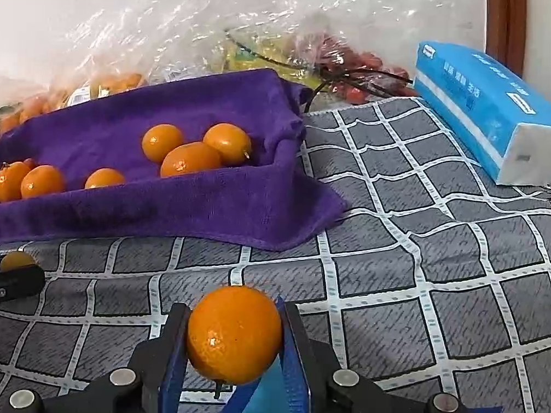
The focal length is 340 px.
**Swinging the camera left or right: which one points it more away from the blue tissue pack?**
left

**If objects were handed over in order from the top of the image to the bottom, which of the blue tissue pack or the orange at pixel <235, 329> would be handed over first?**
the blue tissue pack

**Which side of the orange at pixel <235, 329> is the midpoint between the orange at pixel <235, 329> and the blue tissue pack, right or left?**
right

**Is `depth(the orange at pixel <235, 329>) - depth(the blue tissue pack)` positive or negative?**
negative

